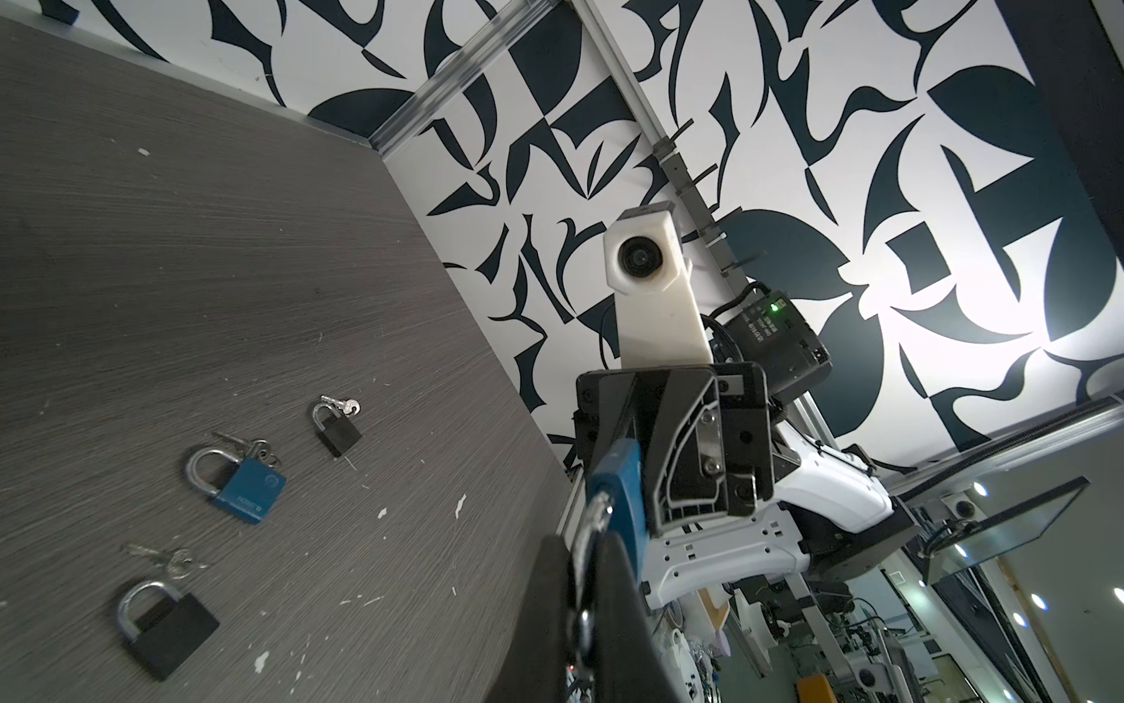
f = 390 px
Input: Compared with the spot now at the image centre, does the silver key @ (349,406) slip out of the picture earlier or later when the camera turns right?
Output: earlier
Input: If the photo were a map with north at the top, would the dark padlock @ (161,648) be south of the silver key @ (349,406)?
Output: yes
